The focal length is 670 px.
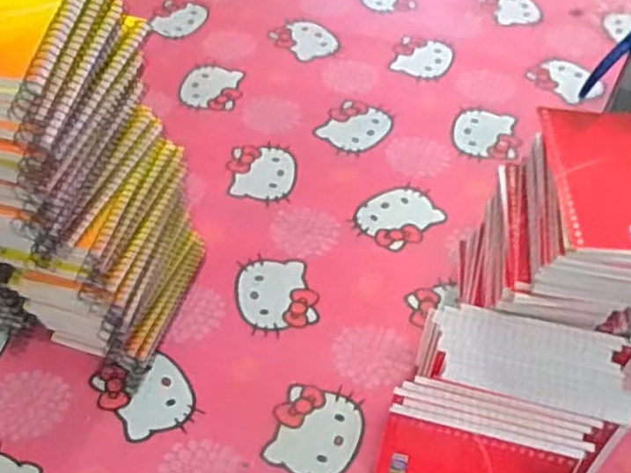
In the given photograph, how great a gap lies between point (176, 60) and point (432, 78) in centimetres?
31.2

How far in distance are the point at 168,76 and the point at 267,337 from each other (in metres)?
0.40

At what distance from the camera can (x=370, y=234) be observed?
66.9 cm

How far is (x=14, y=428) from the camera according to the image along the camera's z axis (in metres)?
0.53

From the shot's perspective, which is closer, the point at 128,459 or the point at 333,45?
the point at 128,459

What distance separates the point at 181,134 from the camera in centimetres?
75.7

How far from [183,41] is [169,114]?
0.483ft

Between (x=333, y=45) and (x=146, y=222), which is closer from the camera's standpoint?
(x=146, y=222)

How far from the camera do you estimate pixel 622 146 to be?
0.49m

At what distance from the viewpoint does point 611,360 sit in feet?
1.59

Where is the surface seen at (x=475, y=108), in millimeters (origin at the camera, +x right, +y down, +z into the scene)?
(181, -140, 791)

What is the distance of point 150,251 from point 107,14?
17.6cm

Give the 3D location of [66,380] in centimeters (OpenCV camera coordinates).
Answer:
(-21.1, 12.3, 55.6)

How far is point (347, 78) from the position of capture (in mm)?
829

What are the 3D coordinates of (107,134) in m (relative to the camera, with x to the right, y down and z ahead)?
(-0.138, -0.065, 0.457)

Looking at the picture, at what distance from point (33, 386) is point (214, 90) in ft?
1.34

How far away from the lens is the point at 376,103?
798 mm

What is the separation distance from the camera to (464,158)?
2.423 feet

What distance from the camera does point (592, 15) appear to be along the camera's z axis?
92.0cm

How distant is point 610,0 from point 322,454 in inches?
29.51
